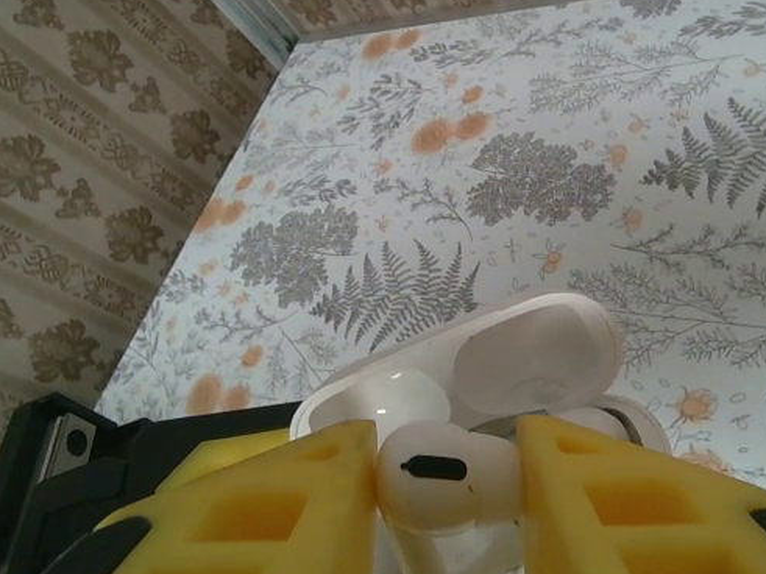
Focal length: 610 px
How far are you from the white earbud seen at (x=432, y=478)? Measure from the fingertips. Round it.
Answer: The white earbud seen at (x=432, y=478) is 1 centimetre away.
